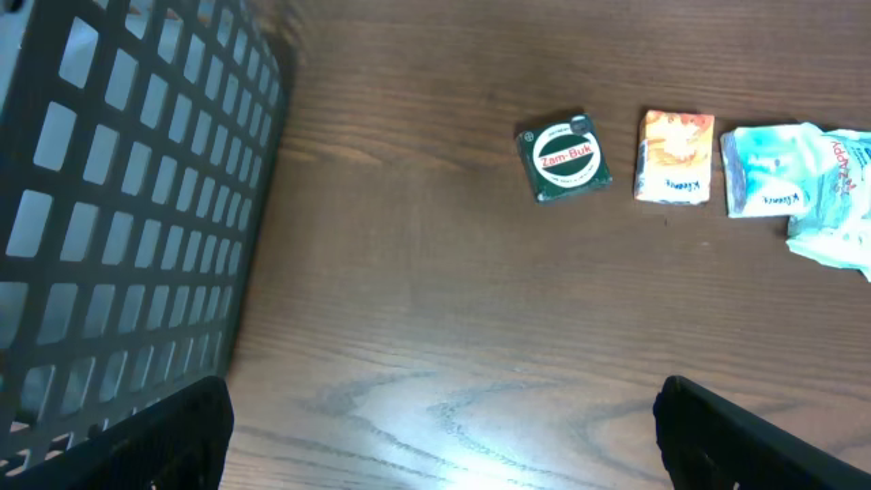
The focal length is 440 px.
Estimate the packet at 672,177's real width, not how big it looks in the image. Reply in plain English.
About 5.6 cm, judging by the image.

